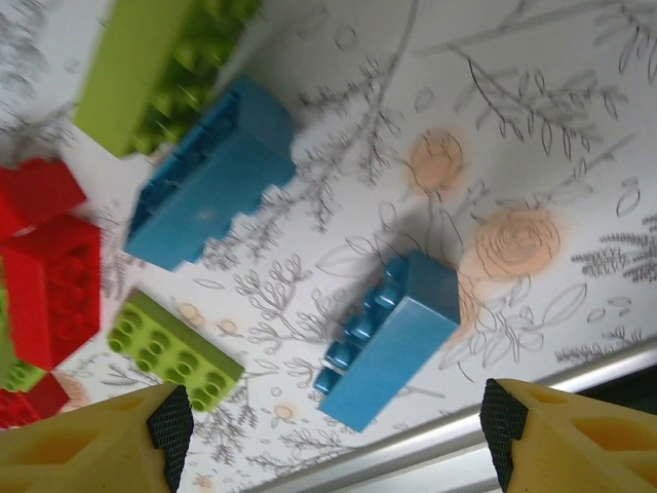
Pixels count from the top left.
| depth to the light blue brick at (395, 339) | 5in. |
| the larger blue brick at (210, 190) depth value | 5in. |
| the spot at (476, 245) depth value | 5in. |
